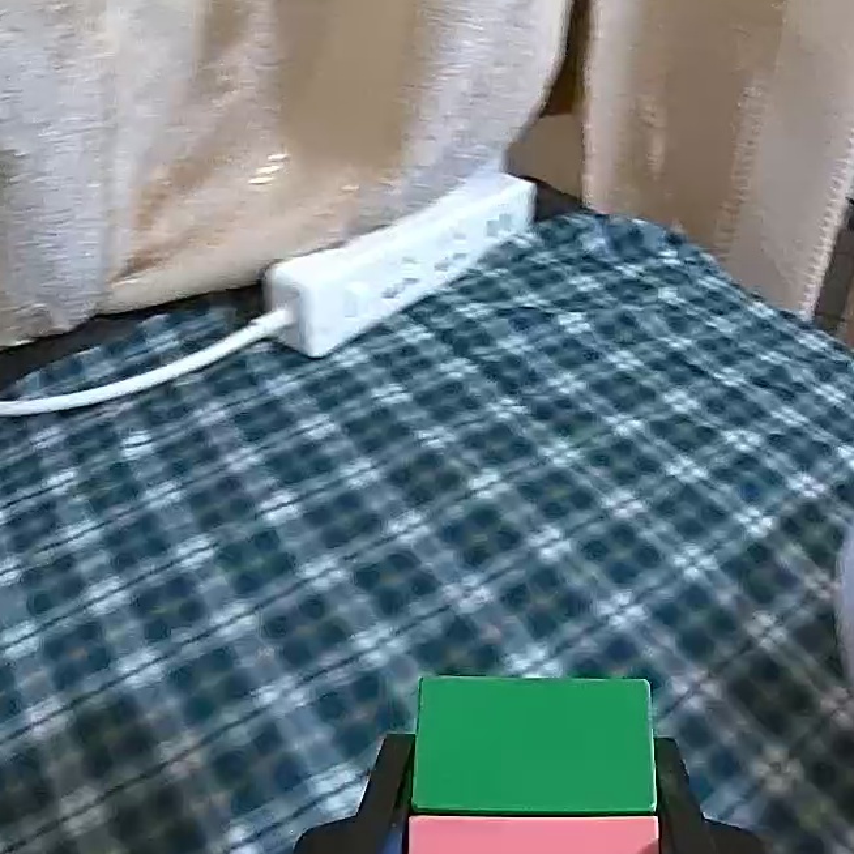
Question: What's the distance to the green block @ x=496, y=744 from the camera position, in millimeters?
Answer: 102 millimeters

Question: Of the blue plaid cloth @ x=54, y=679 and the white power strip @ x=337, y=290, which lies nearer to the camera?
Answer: the blue plaid cloth

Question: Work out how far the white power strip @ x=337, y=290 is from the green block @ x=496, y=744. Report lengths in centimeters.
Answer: 31.6 centimeters

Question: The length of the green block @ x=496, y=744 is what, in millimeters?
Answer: 31 millimeters

